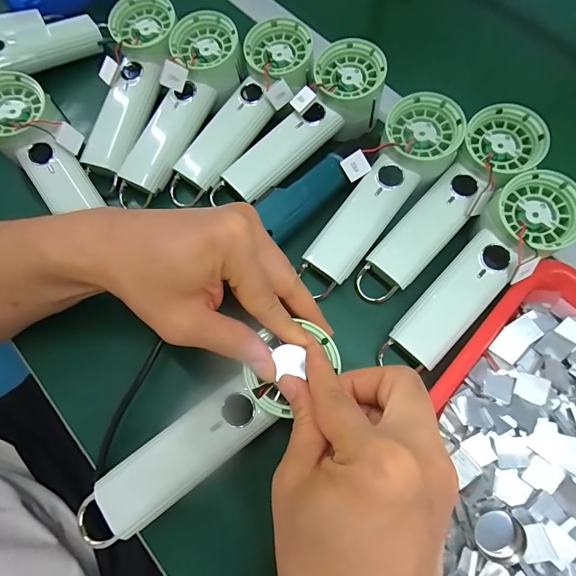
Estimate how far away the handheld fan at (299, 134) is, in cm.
32.7
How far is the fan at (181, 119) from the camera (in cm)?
32.3
